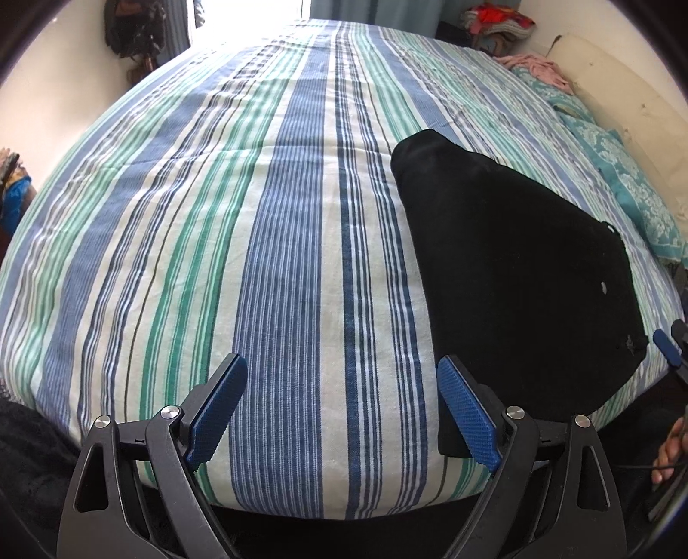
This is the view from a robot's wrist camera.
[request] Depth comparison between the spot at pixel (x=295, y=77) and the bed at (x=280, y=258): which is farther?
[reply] When the spot at pixel (x=295, y=77) and the bed at (x=280, y=258) are compared by camera distance, the farther is the spot at pixel (x=295, y=77).
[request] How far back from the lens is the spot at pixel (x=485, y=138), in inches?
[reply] The range from the camera to the spot at pixel (x=485, y=138) is 13.8 in.
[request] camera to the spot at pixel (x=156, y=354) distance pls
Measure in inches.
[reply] The distance from the camera to the spot at pixel (x=156, y=354) is 5.4 in.
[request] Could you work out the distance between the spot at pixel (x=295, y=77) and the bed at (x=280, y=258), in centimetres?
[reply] The Euclidean distance from the spot at pixel (x=295, y=77) to the bed at (x=280, y=258) measures 40.9 cm.
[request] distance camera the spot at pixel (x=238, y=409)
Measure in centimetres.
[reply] From the lens, the spot at pixel (x=238, y=409) is about 12.9 cm away.
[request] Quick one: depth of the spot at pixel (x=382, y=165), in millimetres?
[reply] The spot at pixel (x=382, y=165) sits 251 mm from the camera.
